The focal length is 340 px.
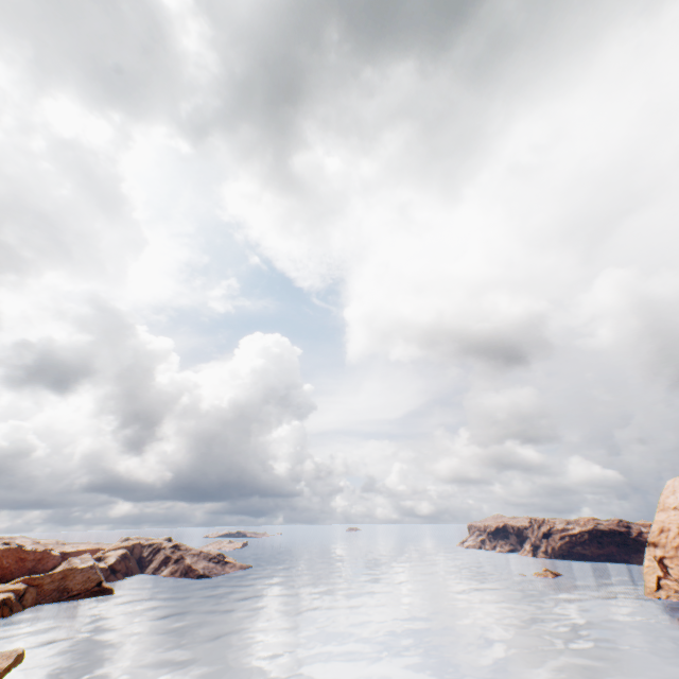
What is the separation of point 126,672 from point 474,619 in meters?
60.9

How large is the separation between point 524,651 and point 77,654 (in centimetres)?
6976

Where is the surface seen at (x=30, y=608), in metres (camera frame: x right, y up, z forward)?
(-72.02, -62.63, 79.06)

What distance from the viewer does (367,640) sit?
57.5m

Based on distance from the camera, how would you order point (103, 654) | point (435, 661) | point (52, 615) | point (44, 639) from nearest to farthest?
point (435, 661) < point (103, 654) < point (44, 639) < point (52, 615)

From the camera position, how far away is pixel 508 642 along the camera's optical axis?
5606 centimetres

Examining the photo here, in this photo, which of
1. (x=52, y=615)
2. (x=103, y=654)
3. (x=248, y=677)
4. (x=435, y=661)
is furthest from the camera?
(x=52, y=615)

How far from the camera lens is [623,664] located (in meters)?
47.7

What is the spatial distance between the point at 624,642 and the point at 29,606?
122 m

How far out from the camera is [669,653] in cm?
5119

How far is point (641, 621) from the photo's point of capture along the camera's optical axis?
65250mm

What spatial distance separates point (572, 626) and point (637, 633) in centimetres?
963

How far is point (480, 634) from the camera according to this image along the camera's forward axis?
59375 mm

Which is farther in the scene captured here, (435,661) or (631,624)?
(631,624)

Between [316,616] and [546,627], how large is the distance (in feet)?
144

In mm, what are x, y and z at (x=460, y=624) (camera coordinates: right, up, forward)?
(23168, -54329, 64750)

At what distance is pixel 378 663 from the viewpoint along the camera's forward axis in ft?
160

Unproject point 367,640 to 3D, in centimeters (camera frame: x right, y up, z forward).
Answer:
(476, -5094, 5750)

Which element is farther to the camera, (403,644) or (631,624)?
(631,624)

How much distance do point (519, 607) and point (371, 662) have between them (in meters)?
45.4

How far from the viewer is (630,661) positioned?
48656 mm

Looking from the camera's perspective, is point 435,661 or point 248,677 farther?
point 435,661

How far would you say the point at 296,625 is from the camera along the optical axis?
65.3m
